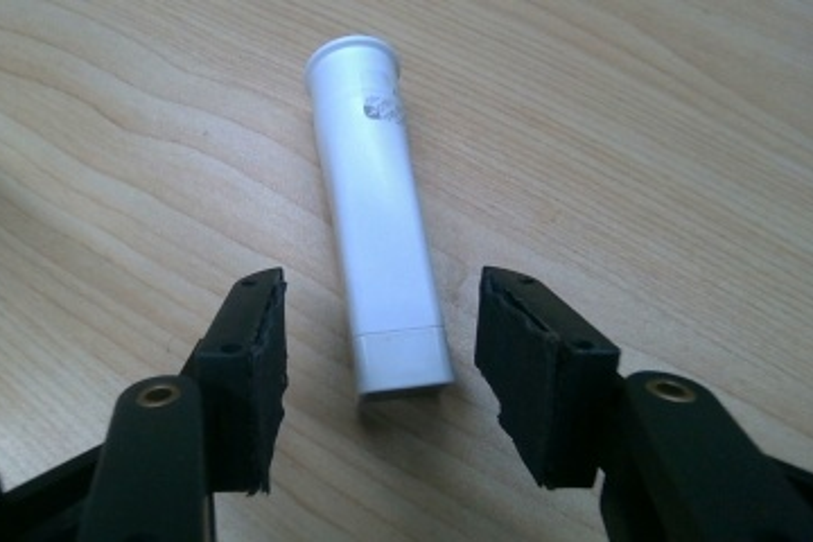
Looking at the picture, what's the actual width of the tube?
A. 35 millimetres B. 19 millimetres
B.
